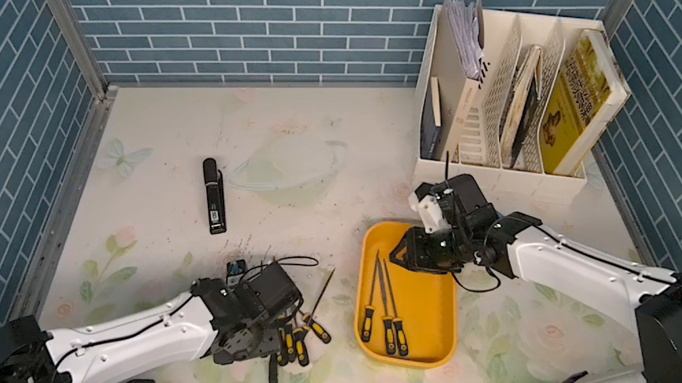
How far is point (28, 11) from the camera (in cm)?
97.9
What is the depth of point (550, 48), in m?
1.01
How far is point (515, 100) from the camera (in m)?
0.95
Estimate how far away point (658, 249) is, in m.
0.99
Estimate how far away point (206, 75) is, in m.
1.25
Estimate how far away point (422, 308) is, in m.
0.88
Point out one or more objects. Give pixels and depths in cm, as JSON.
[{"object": "old black cover book", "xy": [517, 130], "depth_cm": 103.5}, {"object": "yellow cover book", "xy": [592, 94], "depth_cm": 90.1}, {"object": "purple striped papers", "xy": [465, 17], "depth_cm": 93.6}]
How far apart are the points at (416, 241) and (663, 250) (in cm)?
54.5
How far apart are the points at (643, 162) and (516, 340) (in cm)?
47.1
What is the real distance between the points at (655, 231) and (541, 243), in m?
0.56
